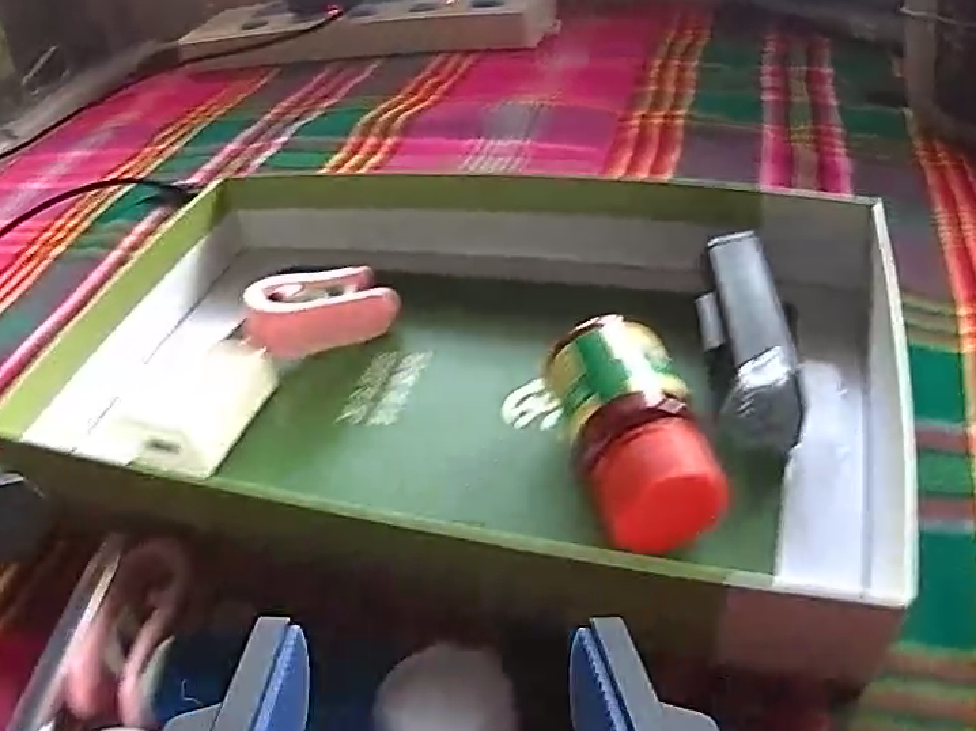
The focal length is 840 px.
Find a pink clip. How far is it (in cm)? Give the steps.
Location: (322, 313)
Opposite edges: (242, 322), (400, 302)
Size in pixels = sqrt((400 - 242)^2 + (322 - 302)^2) = 159 px
Actual size ≈ 5.1 cm
Depth = focal length * actual size / size in pixels = 840 * 5.1 / 159 = 26.9 cm
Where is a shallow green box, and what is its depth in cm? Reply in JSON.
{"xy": [355, 526], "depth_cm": 17.7}
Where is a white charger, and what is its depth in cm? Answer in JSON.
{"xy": [185, 416], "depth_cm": 23.0}
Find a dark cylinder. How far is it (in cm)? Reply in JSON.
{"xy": [756, 343], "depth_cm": 20.2}
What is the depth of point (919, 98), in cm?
31.9
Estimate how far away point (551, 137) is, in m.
0.360
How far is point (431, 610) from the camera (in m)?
0.191
